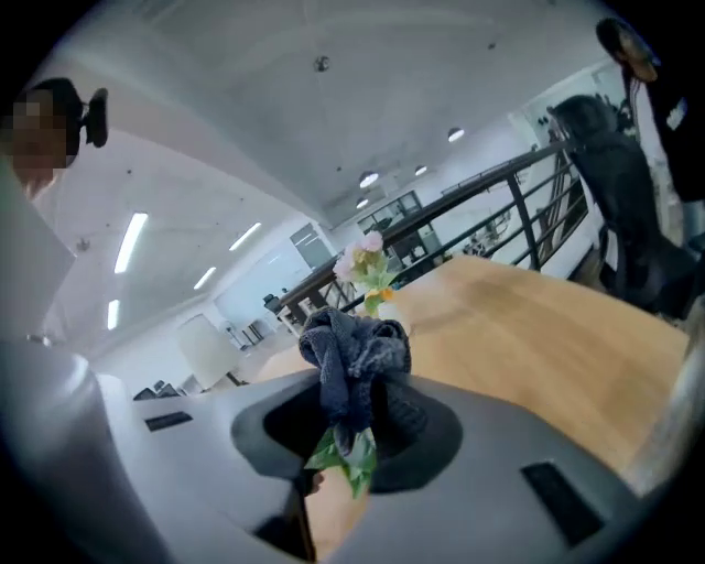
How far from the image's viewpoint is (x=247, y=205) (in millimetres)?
4051

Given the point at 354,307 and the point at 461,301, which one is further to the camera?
the point at 354,307

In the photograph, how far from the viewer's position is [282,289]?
18.240 feet

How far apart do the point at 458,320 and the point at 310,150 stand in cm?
429.8

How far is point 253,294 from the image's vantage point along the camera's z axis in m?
5.583

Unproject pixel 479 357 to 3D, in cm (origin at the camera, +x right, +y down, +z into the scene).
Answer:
(25.0, 14.2, 25.9)

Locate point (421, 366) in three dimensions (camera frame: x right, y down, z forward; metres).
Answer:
(0.157, 0.182, 0.331)

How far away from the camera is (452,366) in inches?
11.16

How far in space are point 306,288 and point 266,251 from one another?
5.356m

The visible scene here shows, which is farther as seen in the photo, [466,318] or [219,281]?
[219,281]

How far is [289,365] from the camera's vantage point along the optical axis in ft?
2.332

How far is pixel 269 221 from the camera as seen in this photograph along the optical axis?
5.110 m

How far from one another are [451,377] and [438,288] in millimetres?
369

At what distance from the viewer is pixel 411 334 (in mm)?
444

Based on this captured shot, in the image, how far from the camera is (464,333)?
1.093 ft

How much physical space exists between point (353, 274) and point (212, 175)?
3.781 meters
